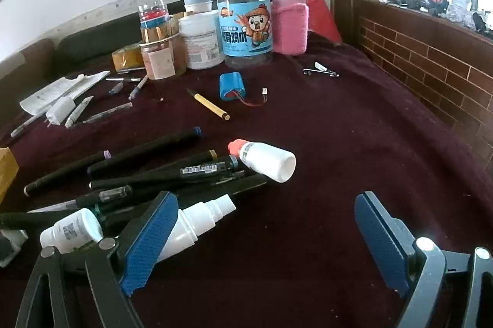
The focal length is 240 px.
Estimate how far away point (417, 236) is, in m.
0.143
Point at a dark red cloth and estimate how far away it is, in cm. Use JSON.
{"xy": [282, 286], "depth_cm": 13.1}
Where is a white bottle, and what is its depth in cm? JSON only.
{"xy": [265, 159], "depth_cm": 20.0}
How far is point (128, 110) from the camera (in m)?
0.338
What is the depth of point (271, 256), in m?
0.150
